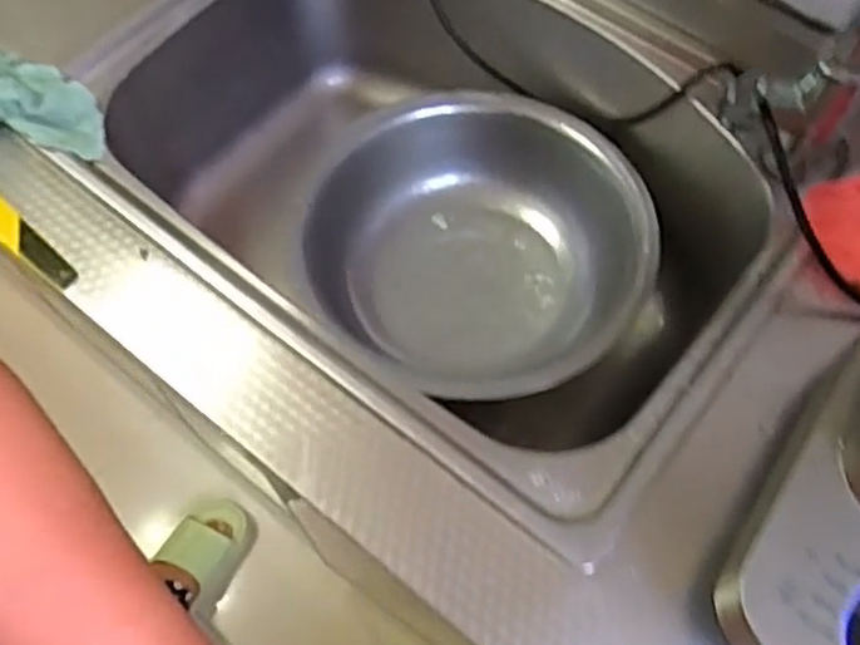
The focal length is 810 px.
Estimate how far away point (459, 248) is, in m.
0.691
